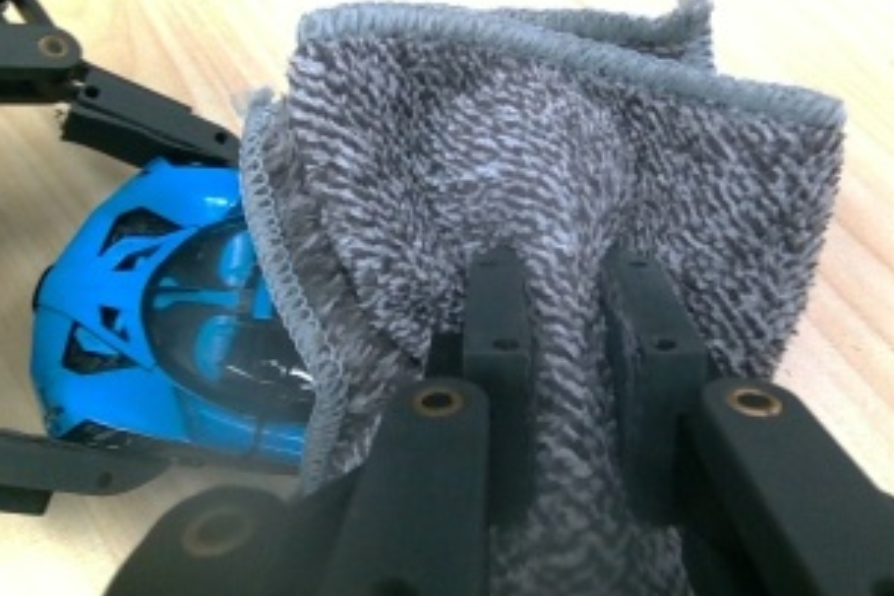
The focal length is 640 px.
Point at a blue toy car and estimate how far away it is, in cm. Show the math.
Position in the image: (166, 370)
Edges: (165, 451), (188, 166)
Span in the image = sqrt((188 - 165)**2 + (451 - 166)**2) = 286 px
Real span ~ 6.2 cm
Depth = focal length * real span / span in the image = 640 * 6.2 / 286 = 13.9 cm
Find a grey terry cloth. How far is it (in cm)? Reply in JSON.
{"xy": [544, 134], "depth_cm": 9.2}
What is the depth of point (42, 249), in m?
0.166
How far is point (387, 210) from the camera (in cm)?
9.1
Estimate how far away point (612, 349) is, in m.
0.083
